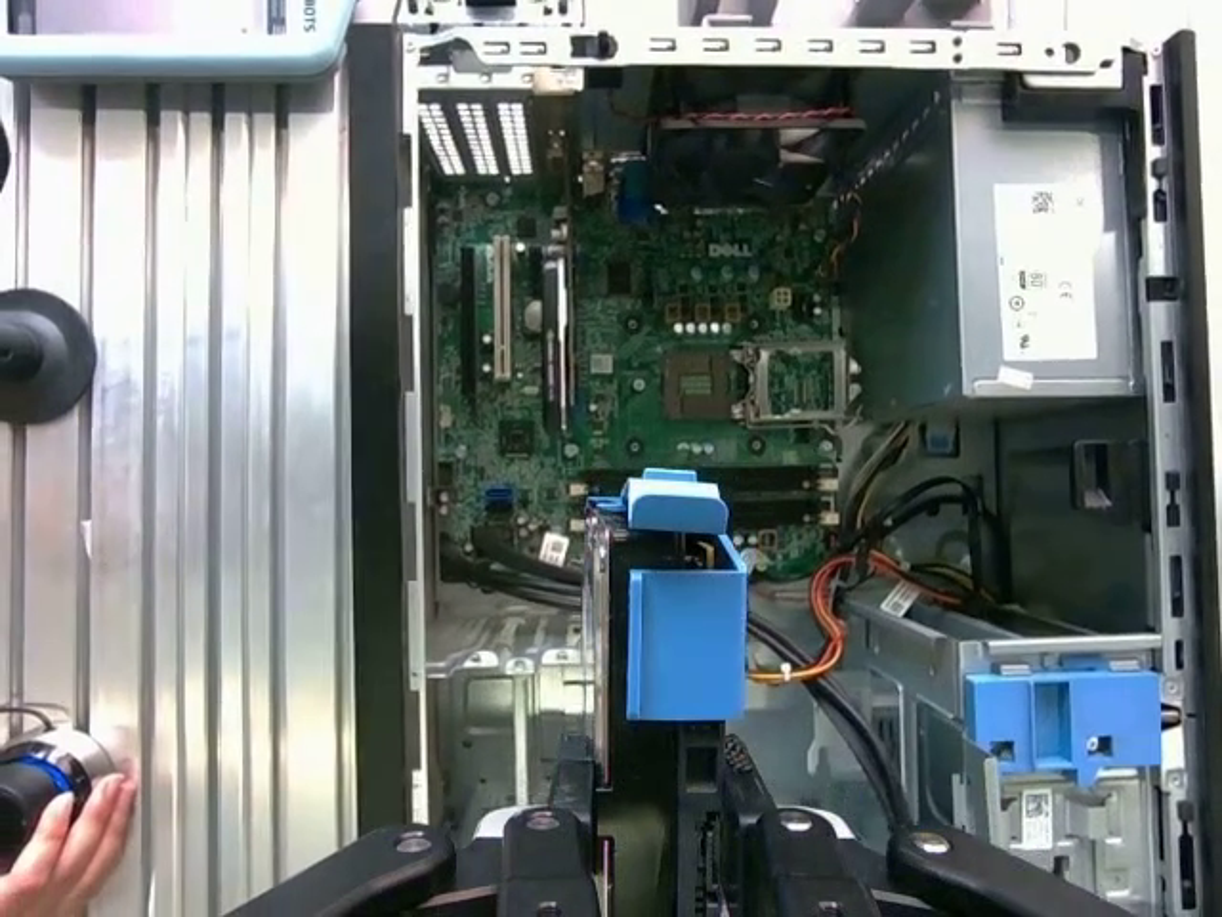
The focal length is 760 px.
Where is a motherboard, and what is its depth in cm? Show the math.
Position in the image: (613, 348)
Edges: (436, 364), (847, 396)
Apparent size = √((847 - 436)² + (396 - 364)²) = 412 px
Actual size ≈ 24.4 cm
Depth = focal length · actual size / apparent size = 760 · 24.4 / 412 = 45.0 cm
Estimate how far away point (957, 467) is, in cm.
47.8
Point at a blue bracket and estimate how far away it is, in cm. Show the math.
Position in the image: (1075, 725)
Edges: (1063, 671), (1063, 772)
Apparent size = 772 - 671 = 101 px
Actual size ≈ 4.2 cm
Depth = focal length · actual size / apparent size = 760 · 4.2 / 101 = 31.6 cm
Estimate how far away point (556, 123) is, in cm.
38.5
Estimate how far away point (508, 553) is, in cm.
38.9
